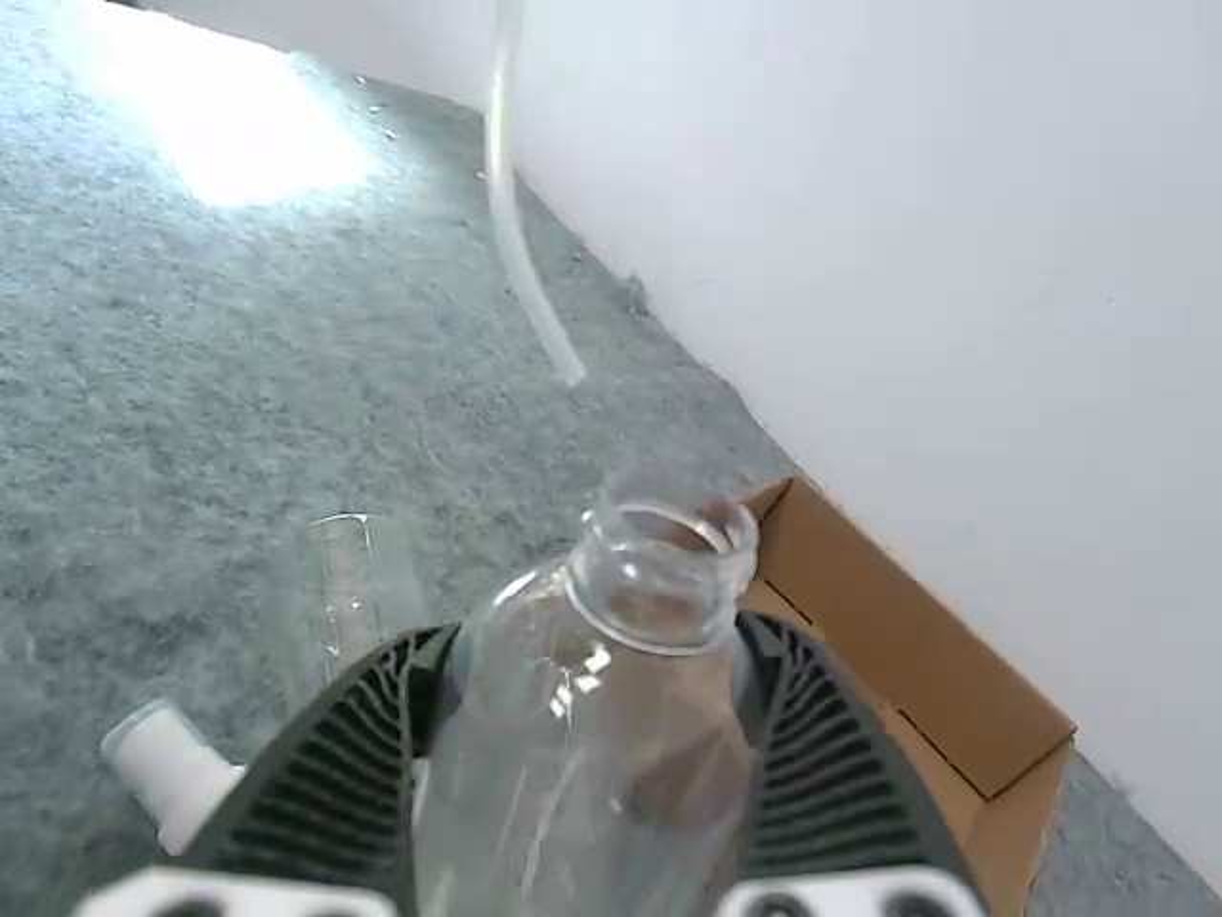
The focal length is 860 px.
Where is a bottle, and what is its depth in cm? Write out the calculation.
Pixel: (592, 759)
Opposite edges: (443, 695), (758, 695)
Size in pixels = 758 - 443 = 315 px
True size ≈ 4.2 cm
Distance = focal length * true size / size in pixels = 860 * 4.2 / 315 = 11.5 cm
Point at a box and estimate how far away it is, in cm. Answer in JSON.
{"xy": [982, 736], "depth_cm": 40.5}
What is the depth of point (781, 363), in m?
0.596
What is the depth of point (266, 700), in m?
0.253
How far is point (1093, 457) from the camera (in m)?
0.469
